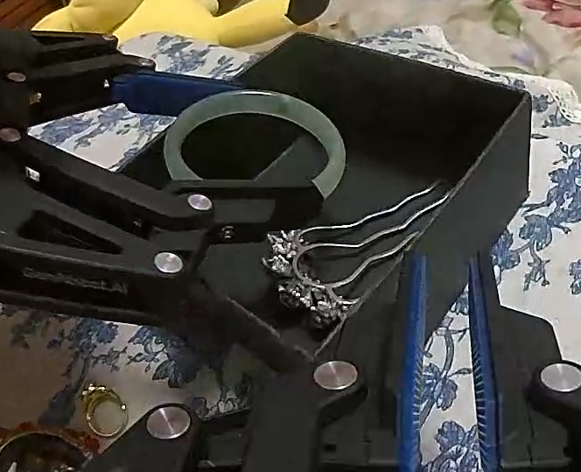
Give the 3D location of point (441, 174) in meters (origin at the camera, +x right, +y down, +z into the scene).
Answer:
(0.067, -0.027, 0.234)

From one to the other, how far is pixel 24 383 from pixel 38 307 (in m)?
0.141

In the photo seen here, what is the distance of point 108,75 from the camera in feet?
0.666

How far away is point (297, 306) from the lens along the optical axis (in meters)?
0.215

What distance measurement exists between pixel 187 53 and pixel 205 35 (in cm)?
30.1

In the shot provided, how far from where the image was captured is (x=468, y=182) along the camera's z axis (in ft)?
0.537

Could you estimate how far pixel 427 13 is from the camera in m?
0.866

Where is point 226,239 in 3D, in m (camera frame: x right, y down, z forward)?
(-0.020, 0.001, 0.163)

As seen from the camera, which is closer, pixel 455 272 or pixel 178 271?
pixel 178 271

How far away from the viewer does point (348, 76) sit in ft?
0.802

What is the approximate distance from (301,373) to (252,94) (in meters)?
0.163

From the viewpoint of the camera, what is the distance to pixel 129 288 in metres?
0.130

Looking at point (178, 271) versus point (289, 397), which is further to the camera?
point (178, 271)

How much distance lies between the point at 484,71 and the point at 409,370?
64.8 centimetres

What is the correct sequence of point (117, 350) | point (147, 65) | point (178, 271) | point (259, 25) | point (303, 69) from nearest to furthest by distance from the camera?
point (178, 271) → point (147, 65) → point (117, 350) → point (303, 69) → point (259, 25)

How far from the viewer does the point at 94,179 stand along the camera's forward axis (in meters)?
0.141

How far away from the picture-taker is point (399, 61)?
0.217 m

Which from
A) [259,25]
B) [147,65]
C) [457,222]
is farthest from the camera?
[259,25]

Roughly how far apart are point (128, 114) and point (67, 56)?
0.165 metres

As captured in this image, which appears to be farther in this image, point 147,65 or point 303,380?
point 147,65

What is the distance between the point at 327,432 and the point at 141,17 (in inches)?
26.81

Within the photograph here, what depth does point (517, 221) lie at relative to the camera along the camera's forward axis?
214mm

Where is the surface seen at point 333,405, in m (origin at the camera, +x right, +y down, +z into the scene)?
(0.005, 0.026, 0.081)
